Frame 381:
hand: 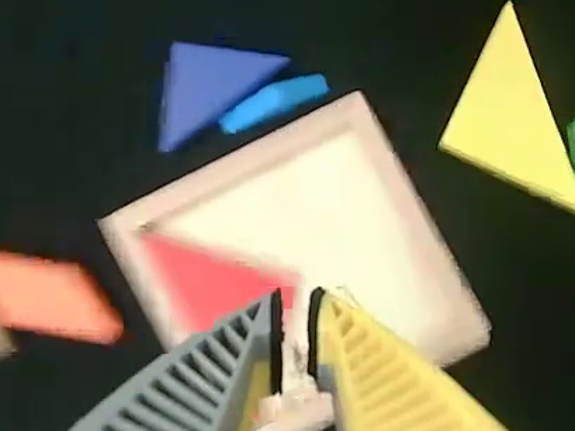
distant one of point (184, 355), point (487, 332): point (487, 332)
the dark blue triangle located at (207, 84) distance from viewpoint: 266 mm
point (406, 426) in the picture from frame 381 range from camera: 96 mm
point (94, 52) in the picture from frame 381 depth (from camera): 275 mm
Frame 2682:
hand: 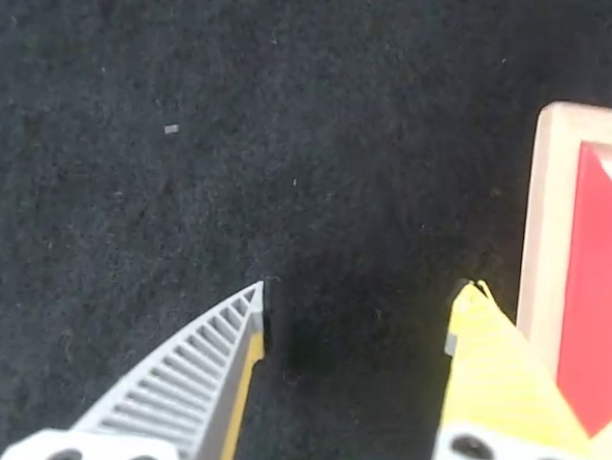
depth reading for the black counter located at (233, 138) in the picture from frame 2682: 143 mm
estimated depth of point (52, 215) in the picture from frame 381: 278 mm
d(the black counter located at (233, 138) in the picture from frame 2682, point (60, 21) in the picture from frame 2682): 62 mm
